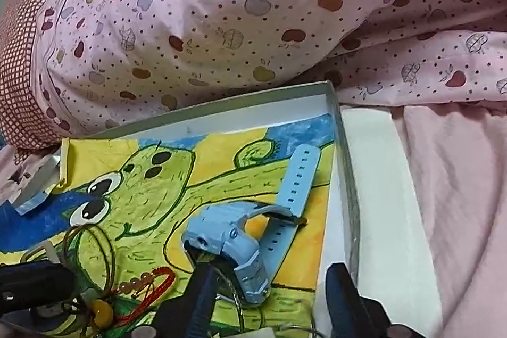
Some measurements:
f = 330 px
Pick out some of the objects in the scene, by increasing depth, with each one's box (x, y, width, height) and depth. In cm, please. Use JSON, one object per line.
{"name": "light blue watch", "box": [182, 145, 139, 160], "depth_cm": 14.2}
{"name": "green dinosaur drawing", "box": [51, 139, 282, 198], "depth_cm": 26.7}

